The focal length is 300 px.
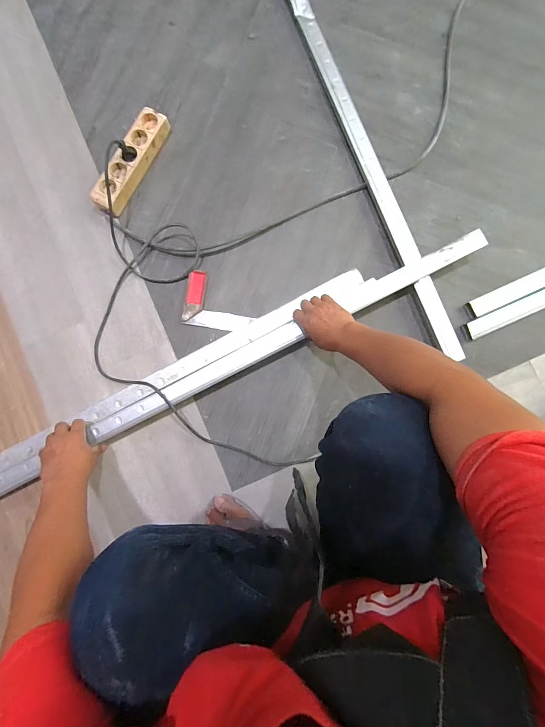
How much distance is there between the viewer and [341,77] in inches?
28.94

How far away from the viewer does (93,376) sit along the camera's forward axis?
67.9cm

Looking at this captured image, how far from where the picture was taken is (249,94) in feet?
2.420

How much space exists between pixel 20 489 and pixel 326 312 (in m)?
0.746

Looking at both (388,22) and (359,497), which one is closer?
(359,497)

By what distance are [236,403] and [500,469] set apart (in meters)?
0.513

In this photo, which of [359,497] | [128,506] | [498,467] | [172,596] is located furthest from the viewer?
[128,506]

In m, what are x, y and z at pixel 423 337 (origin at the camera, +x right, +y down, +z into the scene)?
(0.343, -0.059, 0.691)

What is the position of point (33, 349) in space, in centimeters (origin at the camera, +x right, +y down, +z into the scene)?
(-53.5, -3.1, 68.2)

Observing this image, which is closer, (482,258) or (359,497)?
(359,497)

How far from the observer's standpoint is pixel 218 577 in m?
0.316

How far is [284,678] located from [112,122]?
1029 mm

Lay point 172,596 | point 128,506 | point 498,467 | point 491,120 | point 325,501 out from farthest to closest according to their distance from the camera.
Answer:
point 491,120
point 128,506
point 325,501
point 172,596
point 498,467

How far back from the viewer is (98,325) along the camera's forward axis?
0.689 m

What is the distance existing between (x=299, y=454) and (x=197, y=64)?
0.969m

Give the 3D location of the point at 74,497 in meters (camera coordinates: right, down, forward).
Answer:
(-0.313, 0.212, 0.482)

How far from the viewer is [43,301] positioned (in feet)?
2.280

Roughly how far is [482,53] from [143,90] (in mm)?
857

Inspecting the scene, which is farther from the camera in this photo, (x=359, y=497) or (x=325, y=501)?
(x=325, y=501)

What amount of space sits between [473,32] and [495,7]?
0.315 ft

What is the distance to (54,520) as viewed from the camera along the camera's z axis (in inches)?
17.18

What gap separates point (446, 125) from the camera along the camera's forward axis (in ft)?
2.447

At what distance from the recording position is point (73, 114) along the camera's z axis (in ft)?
2.407
